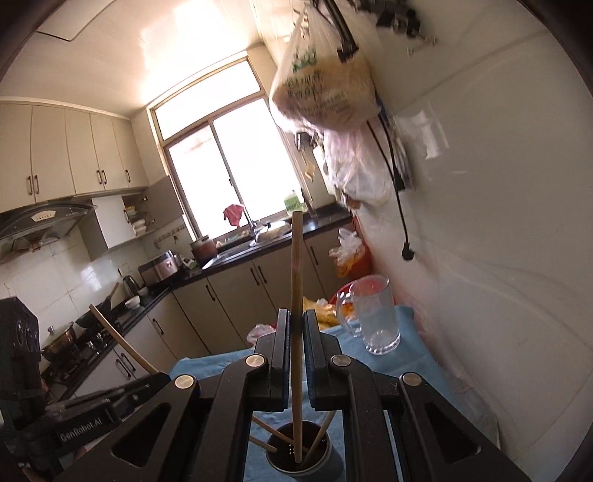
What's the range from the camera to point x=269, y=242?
153 centimeters
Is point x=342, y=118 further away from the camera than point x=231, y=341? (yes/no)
No
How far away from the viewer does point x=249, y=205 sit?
201 centimeters
